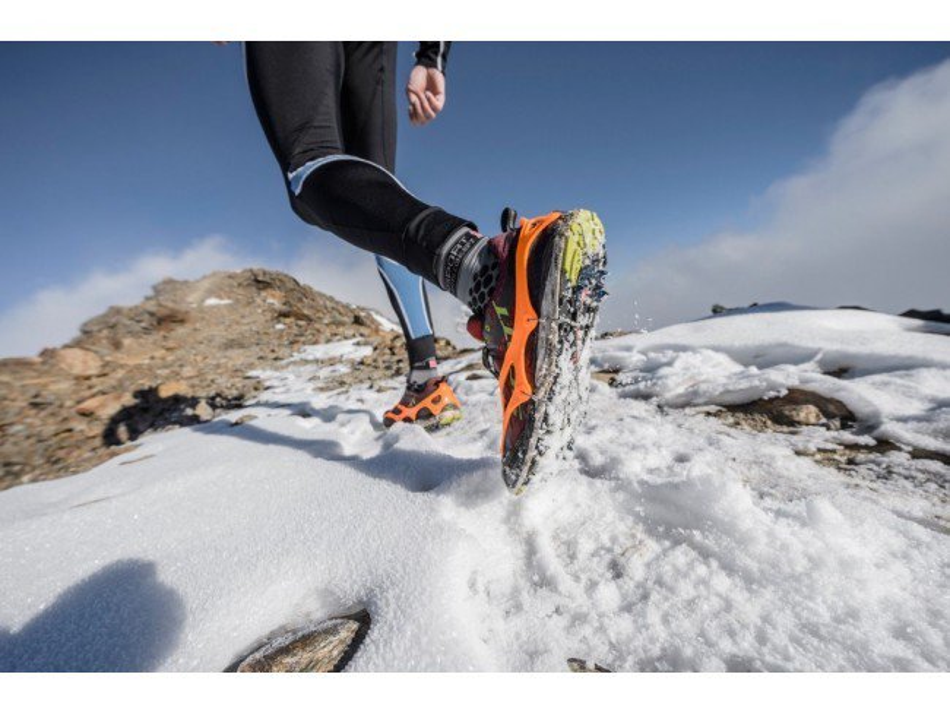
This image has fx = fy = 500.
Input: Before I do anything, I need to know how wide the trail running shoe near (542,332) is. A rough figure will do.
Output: Approximately 115 millimeters.
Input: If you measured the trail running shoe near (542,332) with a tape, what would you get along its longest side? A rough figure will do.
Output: Approximately 270 millimeters.
